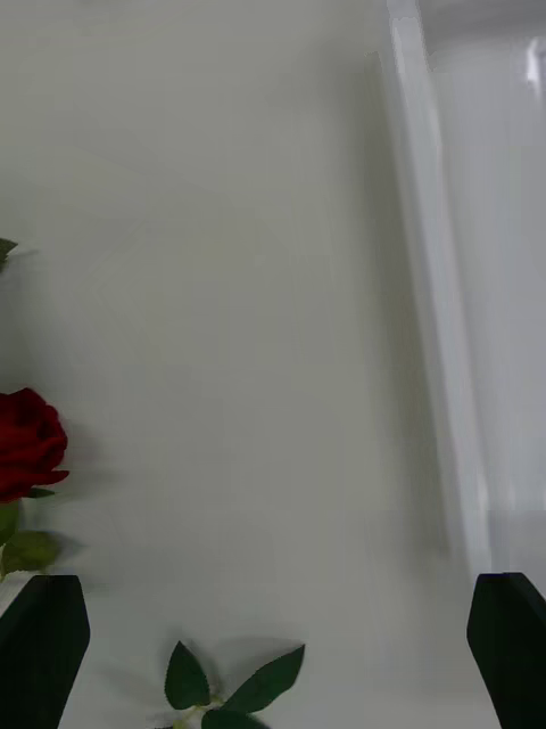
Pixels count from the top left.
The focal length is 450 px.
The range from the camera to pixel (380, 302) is 24.6 cm.
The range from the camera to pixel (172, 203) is 25.4 cm.
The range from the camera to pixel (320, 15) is 22.3 cm.
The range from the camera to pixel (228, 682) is 31.7 cm.
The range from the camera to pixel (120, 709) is 34.0 cm.
